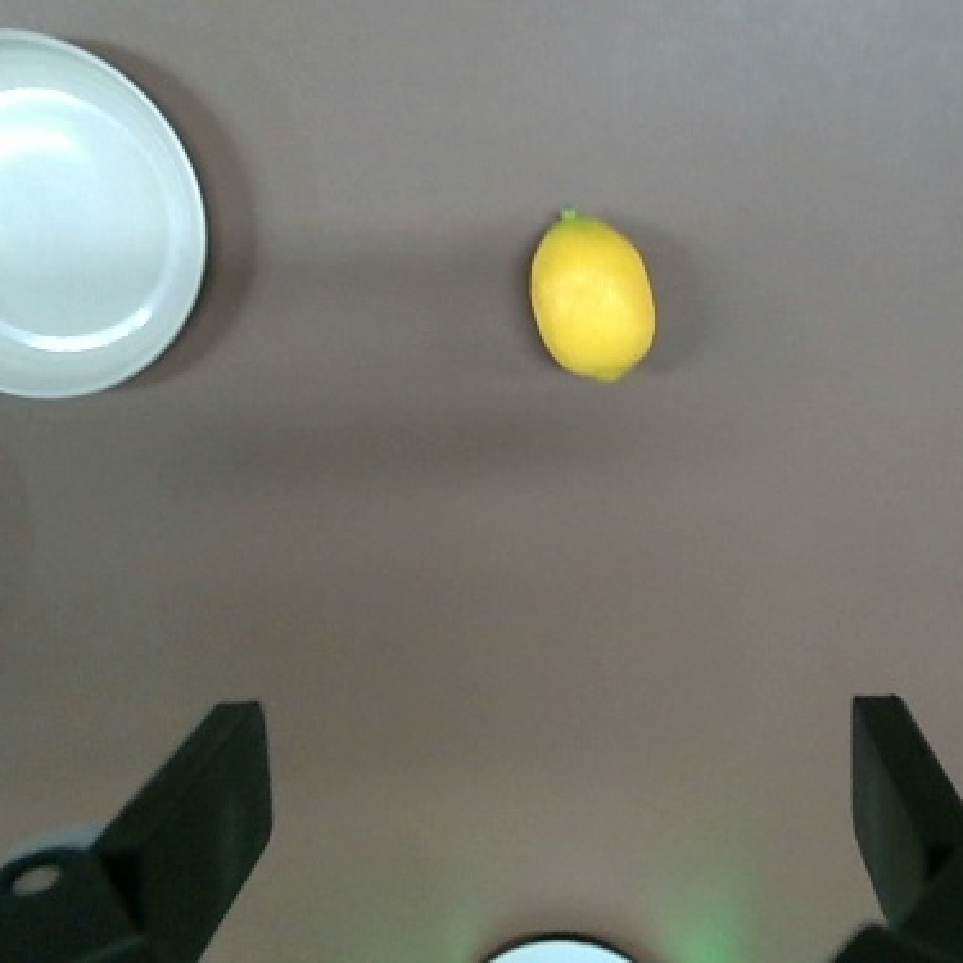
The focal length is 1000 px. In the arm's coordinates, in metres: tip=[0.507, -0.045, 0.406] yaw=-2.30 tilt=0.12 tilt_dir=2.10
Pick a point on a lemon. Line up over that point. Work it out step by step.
Lemon: at (589, 281)
Spot straight below the gripper: (624, 312)
Gap right in the image ≈ -0.017 m
Gap up in the image ≈ 0.017 m
Image right, in the arm's axes = (cos(yaw), sin(yaw)) = (cos(-2.30), sin(-2.30)) = (-0.666, -0.746)
Image up, in the arm's axes = (-sin(yaw), cos(yaw)) = (0.746, -0.666)
Move = gap right × image right + gap up × image up = -0.017 × (-0.666, -0.746) + 0.017 × (0.746, -0.666) = (0.024, 0.001) m
New position = tip + move = (0.507, -0.045) + (0.024, 0.001) = (0.531, -0.044) m
Distance to move = √(0.024² + 0.001²) = 0.024 m
Lined up before moving (within 0.02 m)? 0.024 ≥ 0.02, so no
